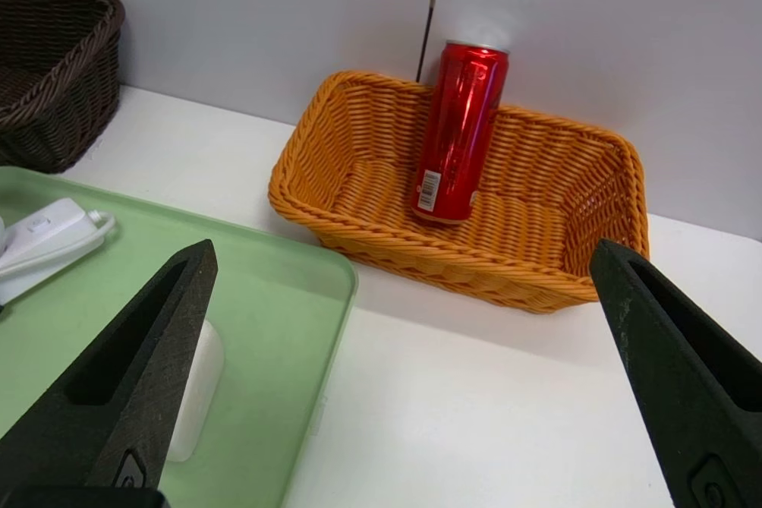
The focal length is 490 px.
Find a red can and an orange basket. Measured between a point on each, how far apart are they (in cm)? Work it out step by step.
Red can: pixel (474, 63), depth ≈ 39.4 cm
Orange basket: pixel (562, 190), depth ≈ 48.7 cm
Gap across the image ≈ 13.9 cm
Depth gap = 48.7 - 39.4 = 9.3 cm
Straight-line distance = √(gap across the image² + depth gap²) = √(13.9² + 9.3²) = 16.7 cm
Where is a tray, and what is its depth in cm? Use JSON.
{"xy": [285, 279], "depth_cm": 43.6}
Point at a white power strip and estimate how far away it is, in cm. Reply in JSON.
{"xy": [60, 225], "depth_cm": 41.0}
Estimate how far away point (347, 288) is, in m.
0.435
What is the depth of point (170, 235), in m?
0.454
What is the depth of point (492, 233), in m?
0.475
